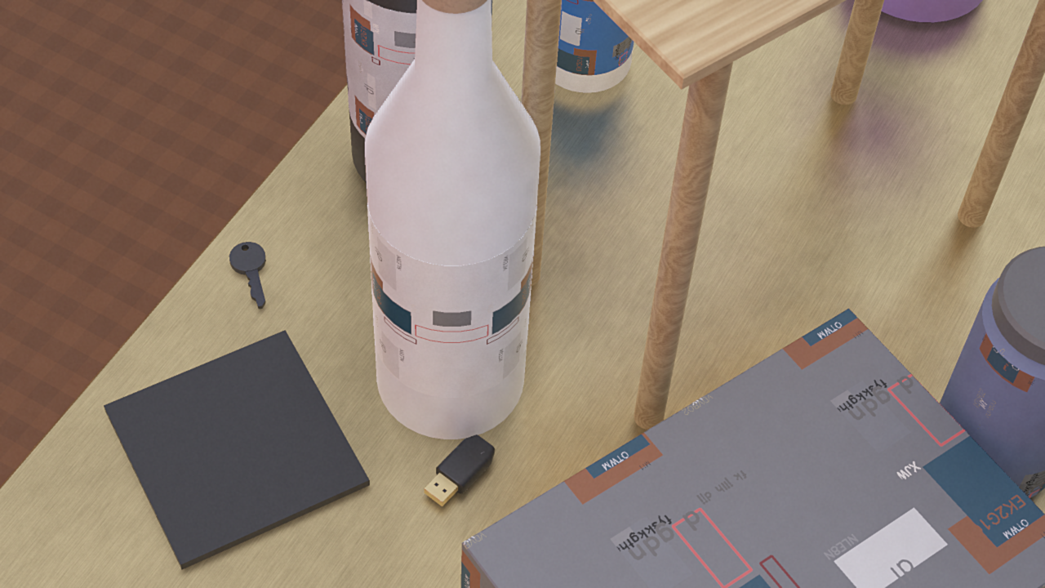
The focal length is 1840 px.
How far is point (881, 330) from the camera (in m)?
0.97
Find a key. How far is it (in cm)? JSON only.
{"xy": [250, 267], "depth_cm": 97.9}
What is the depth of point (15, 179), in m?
2.03
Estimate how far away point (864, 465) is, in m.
0.85
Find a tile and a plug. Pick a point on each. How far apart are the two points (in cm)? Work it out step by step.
Tile: at (235, 448), depth ≈ 91.4 cm
Plug: at (460, 469), depth ≈ 90.7 cm
Offset in the image plane ≈ 11.2 cm
Depth offset = 91.4 - 90.7 = 0.7 cm
Straight-line distance = √(offset in the image plane² + depth offset²) = √(11.2² + 0.7²) = 11.2 cm
